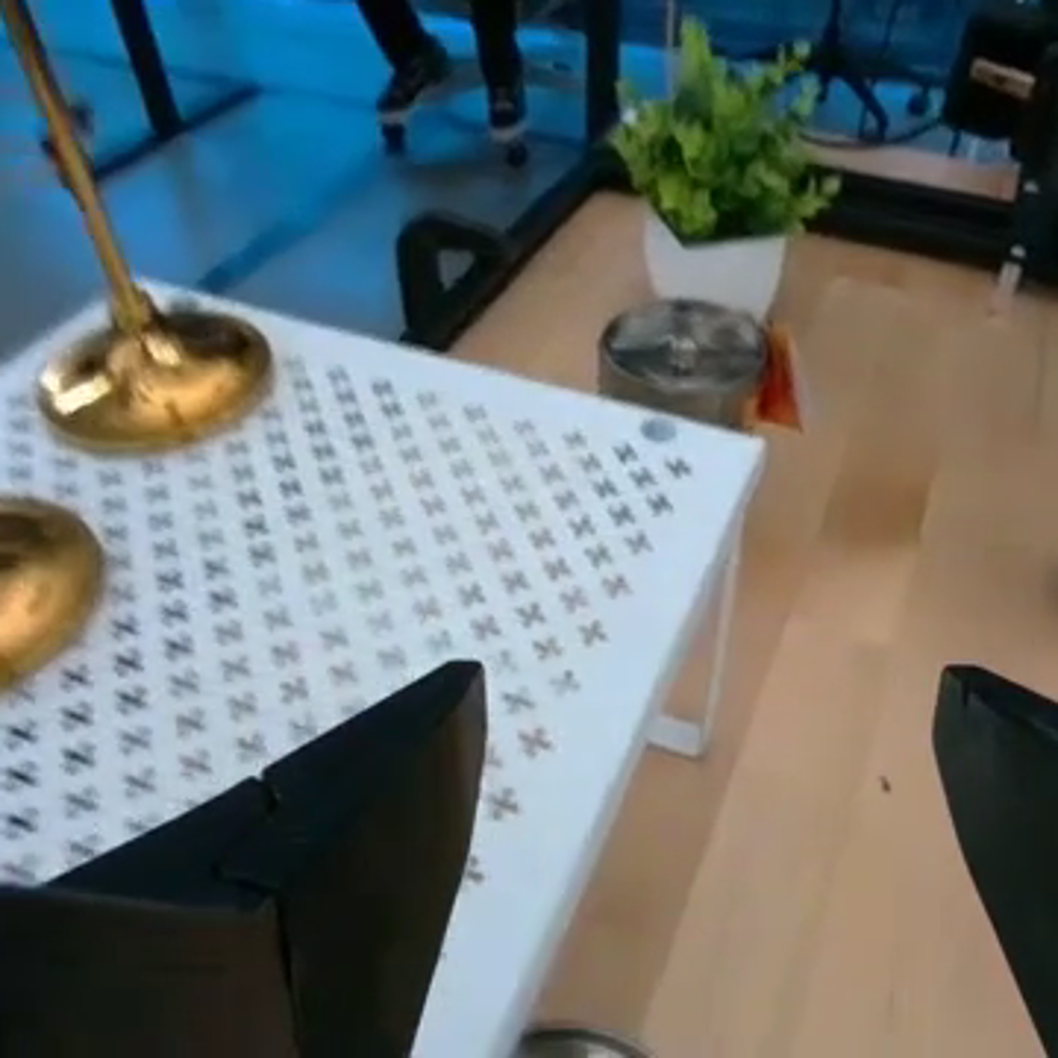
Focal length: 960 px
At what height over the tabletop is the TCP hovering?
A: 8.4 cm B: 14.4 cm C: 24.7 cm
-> C: 24.7 cm
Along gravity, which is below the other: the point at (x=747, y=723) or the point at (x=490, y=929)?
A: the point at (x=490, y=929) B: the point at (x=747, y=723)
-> B: the point at (x=747, y=723)
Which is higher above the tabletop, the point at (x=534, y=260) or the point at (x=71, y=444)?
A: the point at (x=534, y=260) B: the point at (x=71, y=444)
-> B: the point at (x=71, y=444)
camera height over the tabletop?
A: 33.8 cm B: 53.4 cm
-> A: 33.8 cm
